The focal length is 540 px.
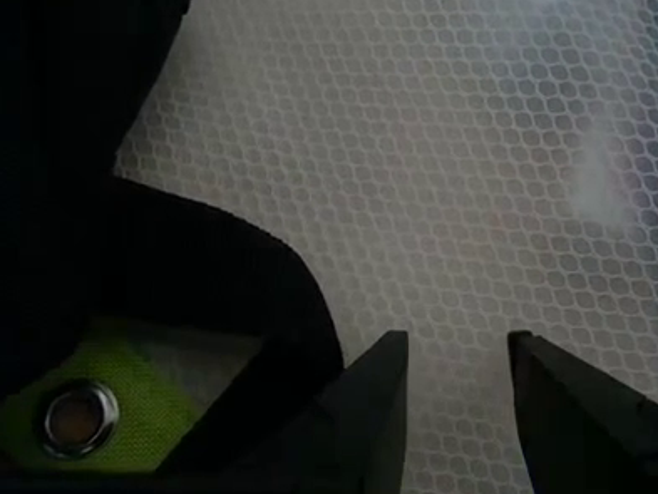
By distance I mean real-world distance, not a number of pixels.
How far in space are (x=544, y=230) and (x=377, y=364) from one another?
67mm

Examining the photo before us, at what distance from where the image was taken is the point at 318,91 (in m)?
0.14

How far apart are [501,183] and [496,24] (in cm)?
4.7

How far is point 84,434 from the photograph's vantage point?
0.381 feet

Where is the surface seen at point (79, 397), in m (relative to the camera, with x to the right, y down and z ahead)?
(-0.051, 0.031, 0.118)

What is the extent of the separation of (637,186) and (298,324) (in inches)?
3.65

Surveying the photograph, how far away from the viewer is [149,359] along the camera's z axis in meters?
0.12

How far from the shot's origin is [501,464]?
0.12 m

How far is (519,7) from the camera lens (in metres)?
0.15

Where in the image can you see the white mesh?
[531, 171]

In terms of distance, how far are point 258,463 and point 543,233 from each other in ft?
0.32

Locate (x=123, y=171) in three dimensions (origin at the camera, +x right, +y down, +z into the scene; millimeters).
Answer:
(-49, -18, 139)

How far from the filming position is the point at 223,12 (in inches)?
5.90

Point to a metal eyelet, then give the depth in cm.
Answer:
[72, 419], 11.7 cm

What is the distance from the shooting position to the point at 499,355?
0.12 m

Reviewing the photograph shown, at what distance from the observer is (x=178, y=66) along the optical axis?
5.75 inches
